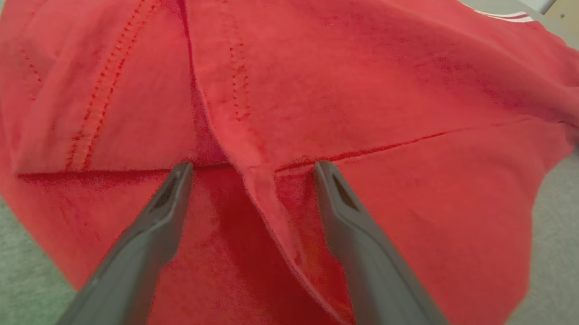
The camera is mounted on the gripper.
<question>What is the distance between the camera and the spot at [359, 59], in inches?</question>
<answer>5.4 in</answer>
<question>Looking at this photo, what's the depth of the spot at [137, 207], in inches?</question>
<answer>3.8 in</answer>
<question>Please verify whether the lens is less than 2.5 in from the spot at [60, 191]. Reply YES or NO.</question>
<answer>NO</answer>
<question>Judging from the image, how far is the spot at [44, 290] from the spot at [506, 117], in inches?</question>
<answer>9.1 in</answer>
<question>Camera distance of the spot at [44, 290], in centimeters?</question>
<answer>7.8 cm</answer>
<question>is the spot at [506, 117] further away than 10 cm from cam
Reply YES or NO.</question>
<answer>YES</answer>
